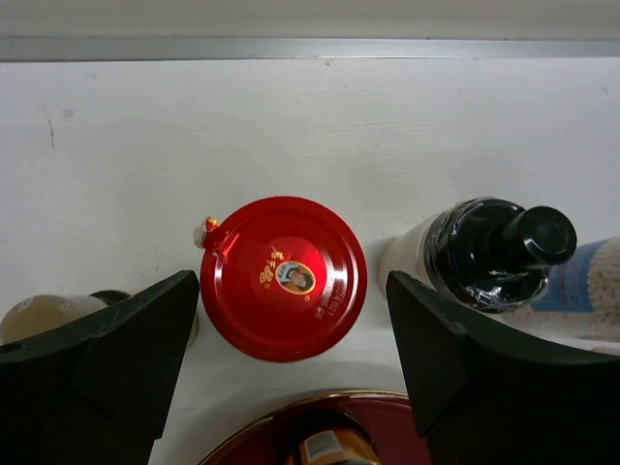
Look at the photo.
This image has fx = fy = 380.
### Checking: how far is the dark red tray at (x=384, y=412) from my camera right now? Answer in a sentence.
The estimated depth of the dark red tray at (x=384, y=412) from the camera is 26.3 cm.

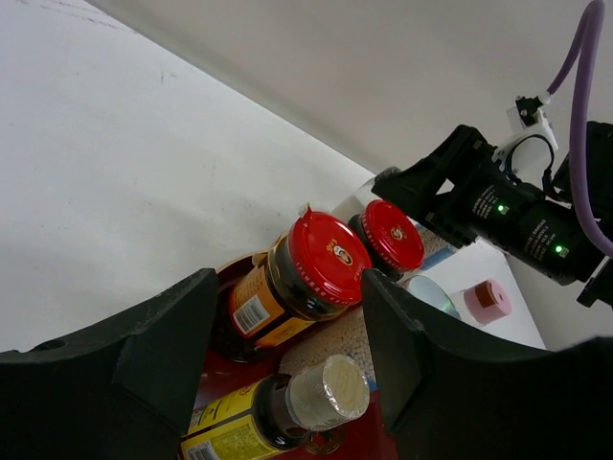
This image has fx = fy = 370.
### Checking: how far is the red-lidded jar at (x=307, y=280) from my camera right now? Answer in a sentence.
The estimated depth of the red-lidded jar at (x=307, y=280) from the camera is 21.9 cm.

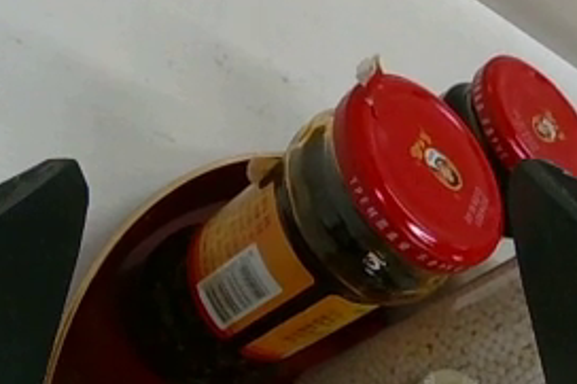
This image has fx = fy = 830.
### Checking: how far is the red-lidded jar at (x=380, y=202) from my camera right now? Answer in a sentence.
The estimated depth of the red-lidded jar at (x=380, y=202) from the camera is 23.0 cm.

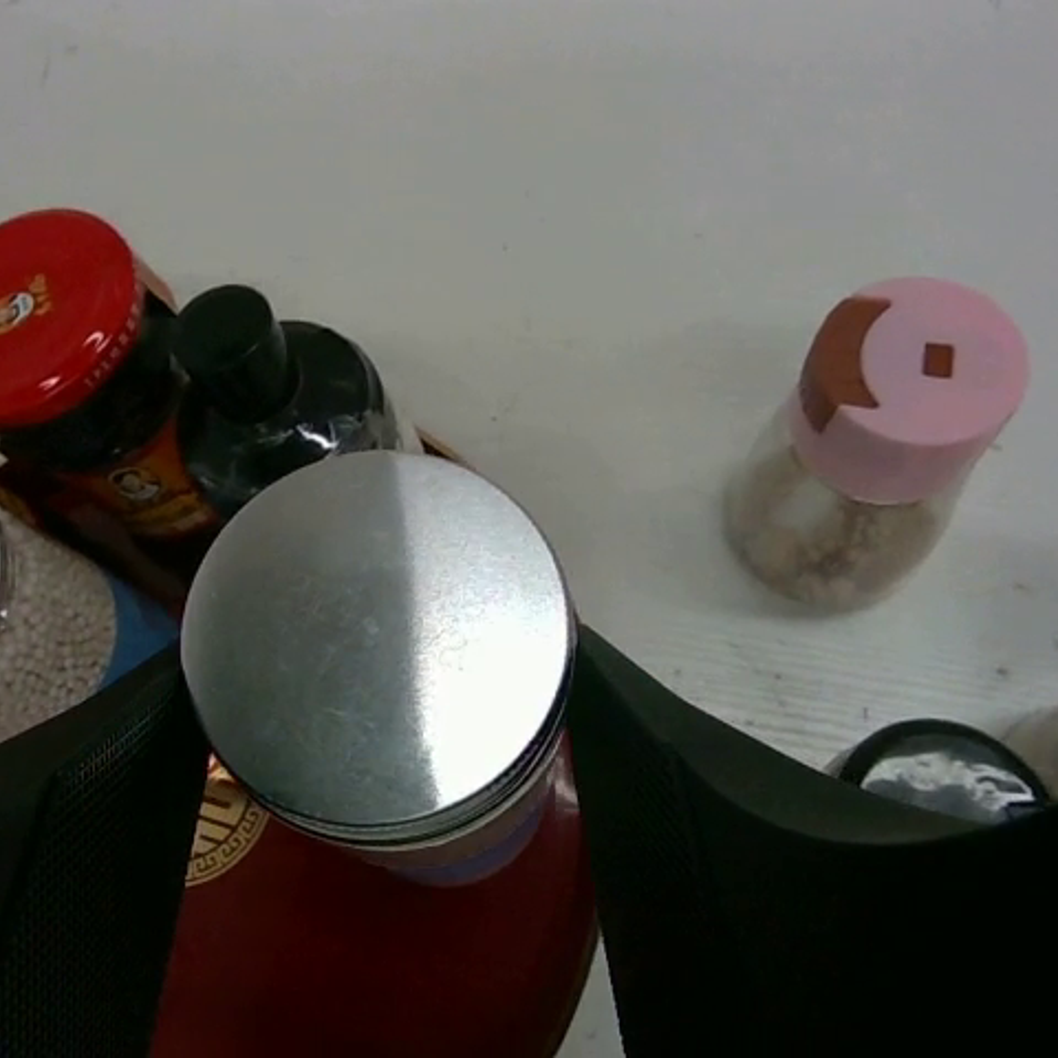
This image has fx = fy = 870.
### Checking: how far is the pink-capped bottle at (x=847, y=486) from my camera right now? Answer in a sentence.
The estimated depth of the pink-capped bottle at (x=847, y=486) from the camera is 22.0 cm.

